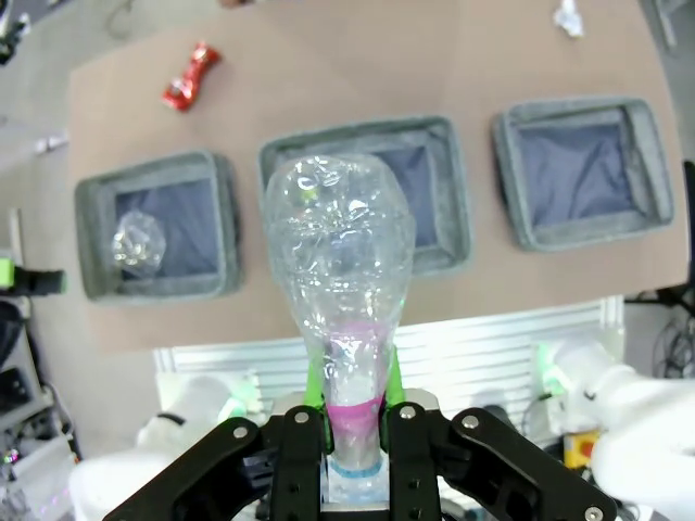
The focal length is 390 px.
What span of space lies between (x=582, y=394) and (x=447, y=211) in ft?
1.416

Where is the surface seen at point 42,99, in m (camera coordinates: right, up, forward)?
(-1.650, 0.935, 1.559)

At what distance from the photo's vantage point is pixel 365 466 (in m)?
0.123

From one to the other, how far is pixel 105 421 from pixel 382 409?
7.106ft

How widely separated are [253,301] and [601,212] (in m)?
0.610

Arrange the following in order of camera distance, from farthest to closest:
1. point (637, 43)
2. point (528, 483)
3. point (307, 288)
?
1. point (637, 43)
2. point (307, 288)
3. point (528, 483)

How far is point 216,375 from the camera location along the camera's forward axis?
2.684 ft

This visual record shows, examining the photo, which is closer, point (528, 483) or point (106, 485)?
point (528, 483)

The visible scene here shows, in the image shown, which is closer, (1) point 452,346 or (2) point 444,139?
(2) point 444,139

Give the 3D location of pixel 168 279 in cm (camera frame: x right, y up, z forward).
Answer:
(-30.9, -1.6, 65.0)

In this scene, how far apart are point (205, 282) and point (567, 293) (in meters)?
0.610

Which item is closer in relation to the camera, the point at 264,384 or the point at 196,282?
the point at 196,282

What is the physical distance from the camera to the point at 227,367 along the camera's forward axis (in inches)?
32.19

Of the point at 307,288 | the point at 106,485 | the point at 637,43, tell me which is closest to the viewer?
the point at 307,288

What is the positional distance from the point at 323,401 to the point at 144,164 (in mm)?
575

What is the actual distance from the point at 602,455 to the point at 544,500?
20.72 inches

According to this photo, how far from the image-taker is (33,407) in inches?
60.97

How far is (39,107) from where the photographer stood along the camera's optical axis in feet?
5.131

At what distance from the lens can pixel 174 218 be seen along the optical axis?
25.10 inches

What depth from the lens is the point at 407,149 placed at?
59.2 cm

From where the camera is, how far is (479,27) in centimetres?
56.1

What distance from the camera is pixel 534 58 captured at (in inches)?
21.96

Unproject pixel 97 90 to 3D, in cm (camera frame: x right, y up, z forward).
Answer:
(-49.8, 36.2, 62.9)
